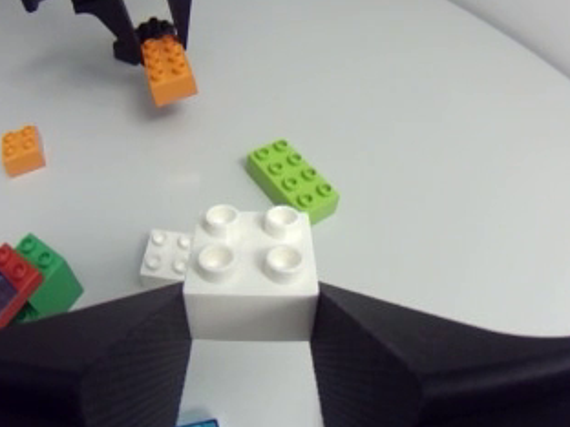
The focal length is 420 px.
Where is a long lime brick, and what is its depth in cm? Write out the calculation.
Pixel: (291, 181)
Edge pixels: (258, 150), (328, 217)
Span in pixels = √((328 - 258)² + (217 - 150)²) = 97 px
Real span ≈ 6.5 cm
Distance from the camera = focal length × real span / span in pixels = 420 × 6.5 / 97 = 28.1 cm
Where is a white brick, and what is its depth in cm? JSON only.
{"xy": [249, 287], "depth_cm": 9.4}
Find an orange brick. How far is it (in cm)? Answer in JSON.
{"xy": [165, 59], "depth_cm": 29.7}
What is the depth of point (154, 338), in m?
0.071
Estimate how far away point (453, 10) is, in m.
0.551
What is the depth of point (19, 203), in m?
0.270
